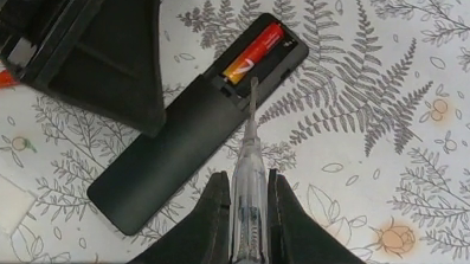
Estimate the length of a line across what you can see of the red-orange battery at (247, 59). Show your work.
Physical span ≈ 4.4 cm
Opposite edges: (228, 79), (281, 26)
Apparent span = √((281 - 228)² + (79 - 26)²) = 75 px
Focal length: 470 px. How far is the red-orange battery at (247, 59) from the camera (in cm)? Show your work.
Depth = focal length × physical span / apparent span = 470 × 4.4 / 75 = 27.6 cm
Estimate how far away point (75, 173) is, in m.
0.270
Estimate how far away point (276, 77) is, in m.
0.269
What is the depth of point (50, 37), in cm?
16.8
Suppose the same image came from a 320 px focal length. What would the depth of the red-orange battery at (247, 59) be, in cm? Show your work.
Depth = focal length × physical span / apparent span = 320 × 4.4 / 75 = 18.8 cm
